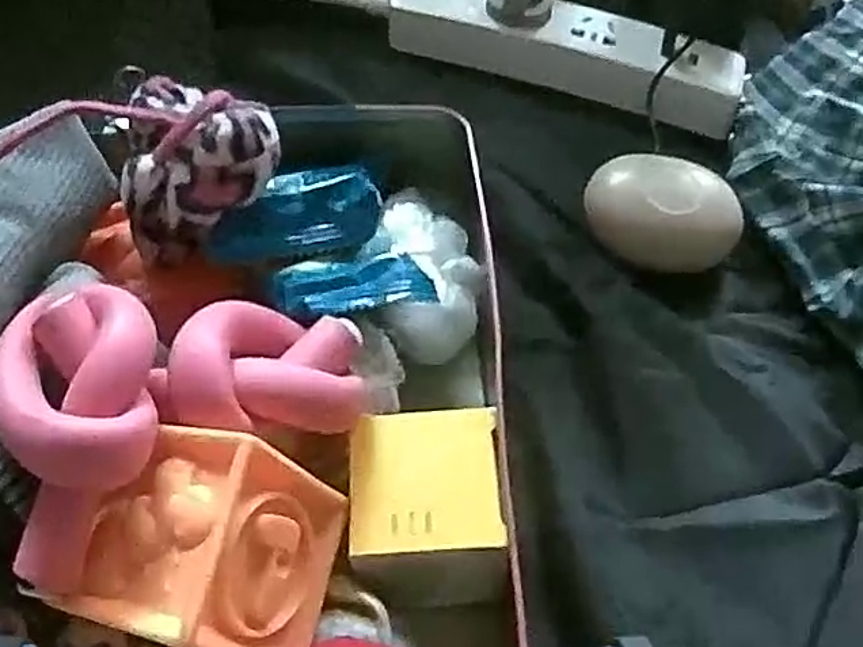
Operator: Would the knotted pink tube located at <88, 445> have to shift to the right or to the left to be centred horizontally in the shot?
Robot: Right
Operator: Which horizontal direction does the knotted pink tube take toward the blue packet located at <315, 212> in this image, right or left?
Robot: Right
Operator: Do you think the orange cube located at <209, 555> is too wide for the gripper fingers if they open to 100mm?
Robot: No
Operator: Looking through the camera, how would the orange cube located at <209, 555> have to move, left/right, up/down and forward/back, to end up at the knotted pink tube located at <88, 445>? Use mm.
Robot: Left by 28mm; up by 25mm; back by 3mm
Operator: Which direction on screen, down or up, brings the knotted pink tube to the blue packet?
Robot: Up
